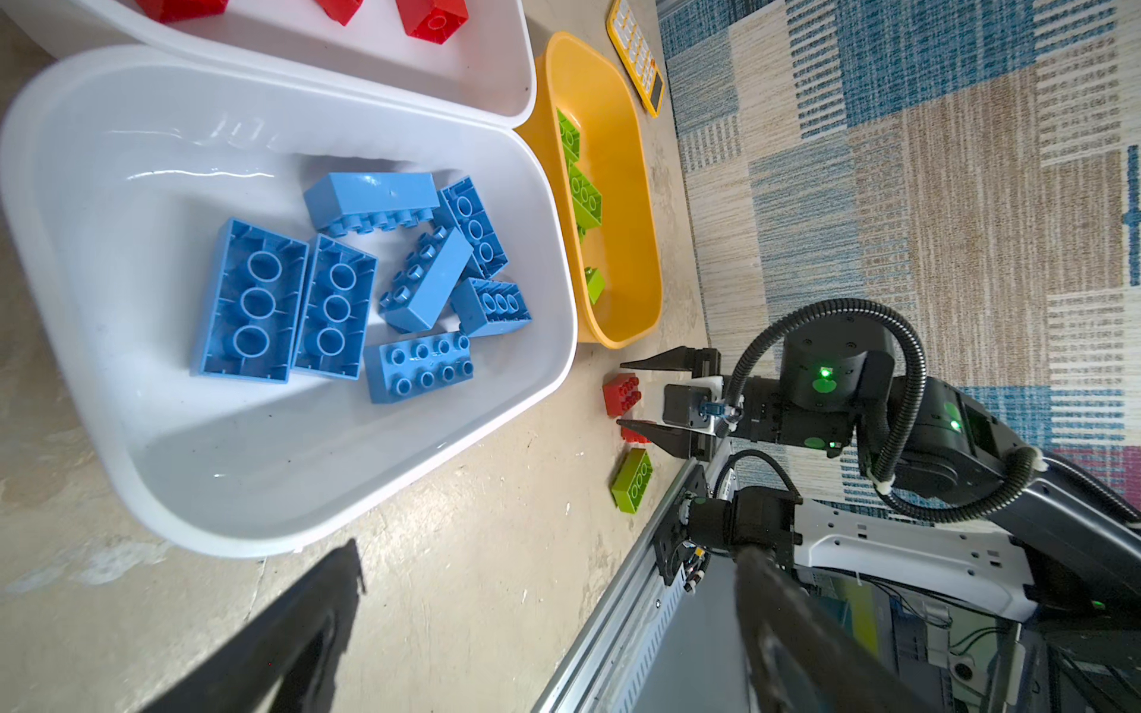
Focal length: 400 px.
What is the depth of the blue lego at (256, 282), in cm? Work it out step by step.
Real size ≈ 6.3 cm
Edge pixels: (239, 377), (266, 230)
Size in the image = sqrt((266 - 239)^2 + (377 - 230)^2) = 149 px
Depth = focal length * real size / size in the image = 400 * 6.3 / 149 = 16.9 cm
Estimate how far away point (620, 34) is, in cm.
53.4
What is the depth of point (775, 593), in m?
0.078
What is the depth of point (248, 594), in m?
0.185
